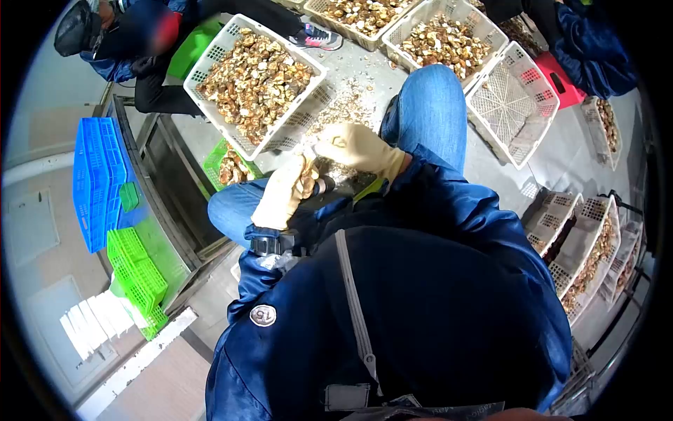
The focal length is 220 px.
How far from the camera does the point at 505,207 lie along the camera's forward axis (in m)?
0.696

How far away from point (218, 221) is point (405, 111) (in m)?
0.498

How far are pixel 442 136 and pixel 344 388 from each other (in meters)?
0.390

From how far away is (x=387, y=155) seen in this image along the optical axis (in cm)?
31.3

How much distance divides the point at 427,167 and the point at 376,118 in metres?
0.569

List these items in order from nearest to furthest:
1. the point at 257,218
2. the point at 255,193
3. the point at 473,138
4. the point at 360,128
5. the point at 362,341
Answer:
1. the point at 362,341
2. the point at 360,128
3. the point at 257,218
4. the point at 255,193
5. the point at 473,138

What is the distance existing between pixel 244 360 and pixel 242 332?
0.035 m

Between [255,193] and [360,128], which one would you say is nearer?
[360,128]

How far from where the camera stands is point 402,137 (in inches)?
16.68

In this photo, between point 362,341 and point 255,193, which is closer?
point 362,341

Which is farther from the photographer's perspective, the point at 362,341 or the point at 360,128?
the point at 360,128

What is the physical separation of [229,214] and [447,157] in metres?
0.496

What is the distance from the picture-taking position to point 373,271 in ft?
0.615

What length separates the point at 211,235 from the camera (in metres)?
1.093

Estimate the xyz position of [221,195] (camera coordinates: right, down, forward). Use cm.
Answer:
(-27.7, -1.8, 49.6)

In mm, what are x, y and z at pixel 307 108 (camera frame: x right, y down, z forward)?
(-78, -317, 672)

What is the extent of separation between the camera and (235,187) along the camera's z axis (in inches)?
20.60

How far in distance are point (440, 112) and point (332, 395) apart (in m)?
0.414

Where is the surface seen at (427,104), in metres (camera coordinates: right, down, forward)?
(0.175, -0.177, 0.332)

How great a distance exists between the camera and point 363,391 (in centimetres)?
10.5

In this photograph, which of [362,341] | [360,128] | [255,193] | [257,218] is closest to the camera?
[362,341]

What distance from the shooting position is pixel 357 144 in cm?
32.2

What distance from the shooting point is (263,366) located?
5.88 inches
